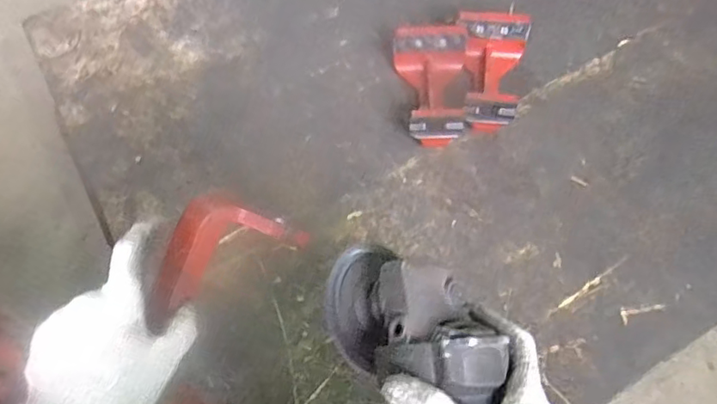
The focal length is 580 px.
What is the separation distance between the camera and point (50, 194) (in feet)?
3.25

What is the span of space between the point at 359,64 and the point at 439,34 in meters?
0.14

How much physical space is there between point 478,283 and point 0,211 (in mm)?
808

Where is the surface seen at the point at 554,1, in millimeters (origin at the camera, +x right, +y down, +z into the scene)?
(324, -331, 951)

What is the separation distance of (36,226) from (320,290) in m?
0.56

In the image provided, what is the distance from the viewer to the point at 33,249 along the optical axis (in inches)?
37.84

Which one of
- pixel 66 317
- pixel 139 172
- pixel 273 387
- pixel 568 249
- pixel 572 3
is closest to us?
pixel 66 317

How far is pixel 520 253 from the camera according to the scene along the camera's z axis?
0.74m

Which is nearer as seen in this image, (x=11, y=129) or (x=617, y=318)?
(x=617, y=318)

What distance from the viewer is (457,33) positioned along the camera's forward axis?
0.85 metres

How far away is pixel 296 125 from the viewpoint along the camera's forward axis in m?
0.86

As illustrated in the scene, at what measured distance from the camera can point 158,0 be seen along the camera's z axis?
1.00 meters

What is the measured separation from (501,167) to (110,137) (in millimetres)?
579

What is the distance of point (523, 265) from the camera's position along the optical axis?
0.73 m

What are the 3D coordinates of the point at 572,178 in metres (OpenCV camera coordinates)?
(0.296, -0.033, 0.794)

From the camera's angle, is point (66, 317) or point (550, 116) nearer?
point (66, 317)

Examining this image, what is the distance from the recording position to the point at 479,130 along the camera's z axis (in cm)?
82.9

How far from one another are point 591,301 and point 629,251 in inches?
3.50

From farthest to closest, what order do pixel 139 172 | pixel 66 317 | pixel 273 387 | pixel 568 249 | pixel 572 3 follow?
pixel 572 3 → pixel 139 172 → pixel 568 249 → pixel 273 387 → pixel 66 317

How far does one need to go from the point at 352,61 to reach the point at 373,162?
19.4 centimetres

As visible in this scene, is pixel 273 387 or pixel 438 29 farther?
pixel 438 29

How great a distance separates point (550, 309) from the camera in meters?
0.70

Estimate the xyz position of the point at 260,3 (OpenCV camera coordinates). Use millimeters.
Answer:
(-169, -342, 989)
